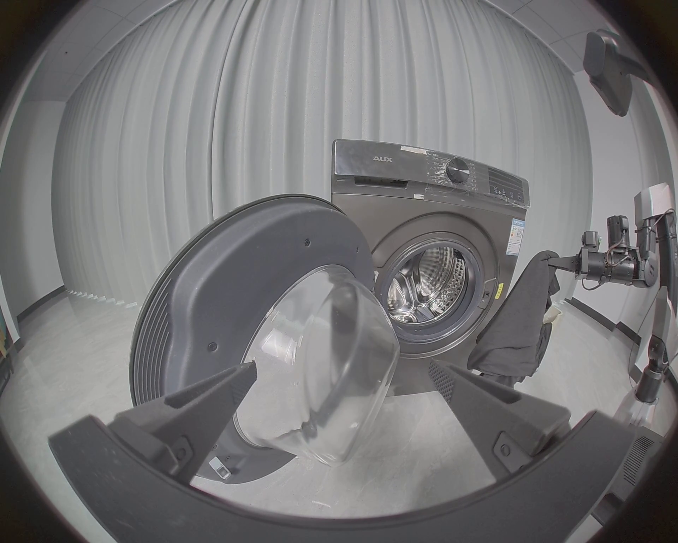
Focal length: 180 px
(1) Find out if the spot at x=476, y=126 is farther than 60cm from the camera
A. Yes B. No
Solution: A. Yes
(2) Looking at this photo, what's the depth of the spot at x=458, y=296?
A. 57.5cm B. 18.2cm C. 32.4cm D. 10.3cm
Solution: A. 57.5cm
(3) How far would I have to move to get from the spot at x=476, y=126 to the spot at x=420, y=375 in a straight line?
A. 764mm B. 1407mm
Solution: B. 1407mm
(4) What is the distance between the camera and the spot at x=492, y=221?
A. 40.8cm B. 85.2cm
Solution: A. 40.8cm
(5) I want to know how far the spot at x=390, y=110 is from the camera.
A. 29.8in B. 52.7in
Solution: A. 29.8in
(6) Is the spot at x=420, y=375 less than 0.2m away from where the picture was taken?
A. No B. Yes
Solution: A. No
